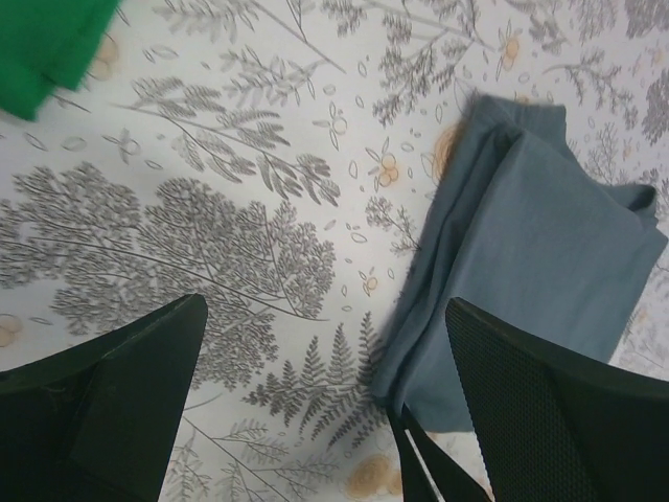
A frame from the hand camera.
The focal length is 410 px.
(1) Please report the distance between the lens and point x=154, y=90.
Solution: Somewhere near 16.3 cm.
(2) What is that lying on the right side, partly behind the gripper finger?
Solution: A folded slate-blue cloth item
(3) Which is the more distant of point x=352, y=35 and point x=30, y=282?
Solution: Point x=352, y=35 lies farther out.
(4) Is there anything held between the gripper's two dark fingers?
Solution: No, nothing between them
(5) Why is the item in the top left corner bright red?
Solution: It isn't red; the item in the top left corner is green.
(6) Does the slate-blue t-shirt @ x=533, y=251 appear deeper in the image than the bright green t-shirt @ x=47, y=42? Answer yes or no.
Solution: Yes
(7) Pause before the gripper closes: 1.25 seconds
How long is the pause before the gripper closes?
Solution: The pause before the gripper closes is 1.25 seconds.
